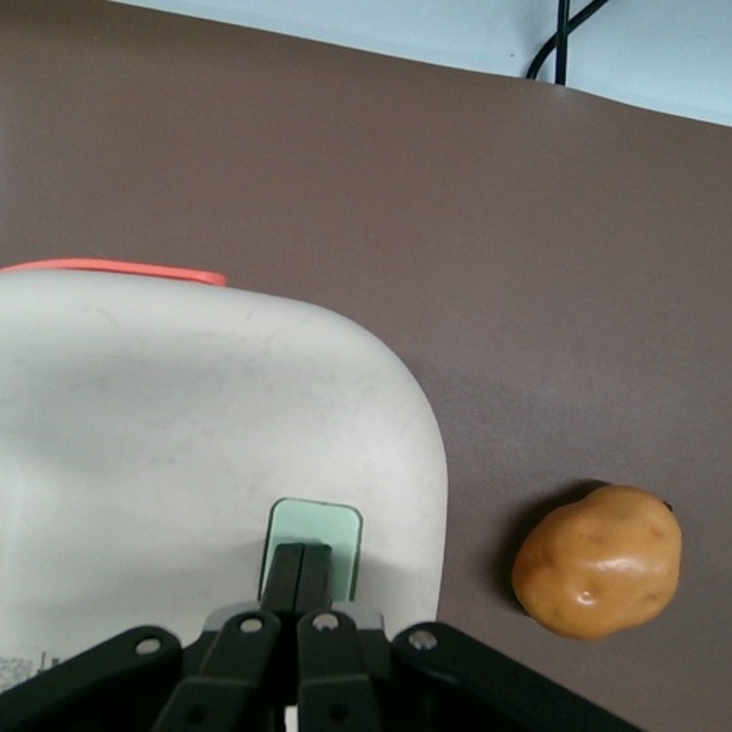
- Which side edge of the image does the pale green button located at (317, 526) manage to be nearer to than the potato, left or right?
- left
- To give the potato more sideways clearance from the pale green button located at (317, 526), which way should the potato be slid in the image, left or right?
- right
